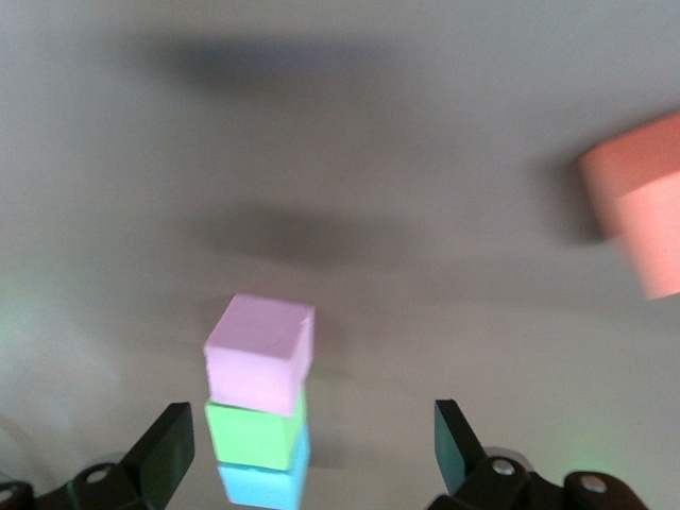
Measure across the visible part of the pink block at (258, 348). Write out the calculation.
Physical size ≈ 7.8 cm
Endpoints: (248, 407), (268, 299)
Size in pixels = √((268 - 248)² + (407 - 299)²) = 110 px
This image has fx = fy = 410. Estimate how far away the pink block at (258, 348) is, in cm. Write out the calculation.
Depth = focal length · physical size / size in pixels = 410 · 7.8 / 110 = 29.1 cm
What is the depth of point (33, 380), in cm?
42.7
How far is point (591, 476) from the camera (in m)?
0.096
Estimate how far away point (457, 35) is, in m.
0.206
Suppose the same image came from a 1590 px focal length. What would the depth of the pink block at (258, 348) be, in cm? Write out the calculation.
Depth = focal length · physical size / size in pixels = 1590 · 7.8 / 110 = 112.7 cm
